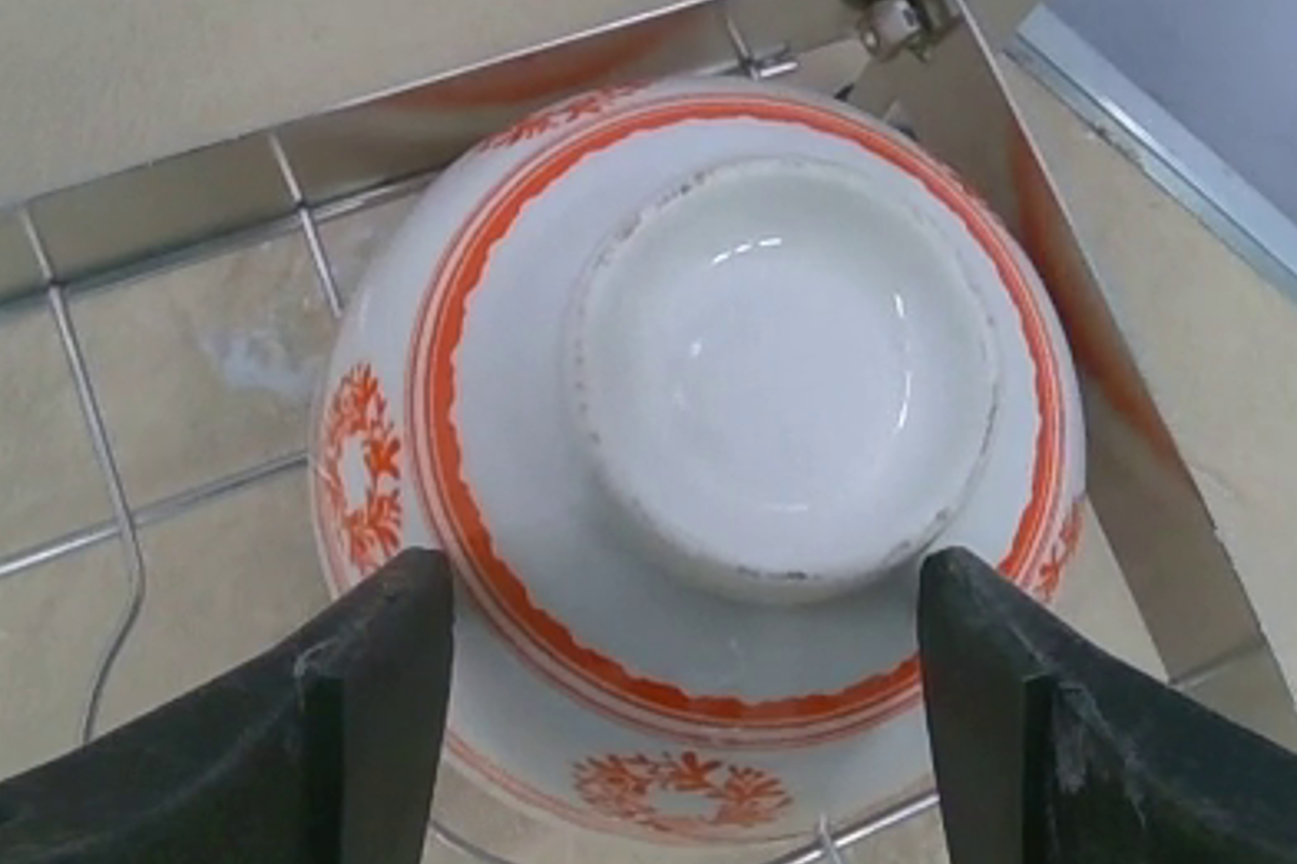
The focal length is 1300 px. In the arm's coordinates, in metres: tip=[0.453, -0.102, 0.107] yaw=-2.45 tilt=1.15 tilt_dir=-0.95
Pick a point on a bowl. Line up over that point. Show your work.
Bowl: pixel (699, 355)
Spot straight below the gripper: (686, 579)
Error right in the picture ~ -0.001 m
Error up in the picture ~ 0.023 m
Picture right, in the arm's axes = (cos(yaw), sin(yaw)) = (cos(-2.45), sin(-2.45)) = (-0.770, -0.638)
Picture up, in the arm's axes = (-sin(yaw), cos(yaw)) = (0.638, -0.770)
Move = error right * picture right + error up * picture up = -0.001 * (-0.770, -0.638) + 0.023 * (0.638, -0.770) = (0.015, -0.017) m
Goal = tip + move = (0.453, -0.102) + (0.015, -0.017) = (0.468, -0.119) m
Distance to move = sqrt(0.015**2 + (-0.017)**2) = 0.023 m
Lined up before the move (within 0.02 m)? 0.023 >= 0.02, so no
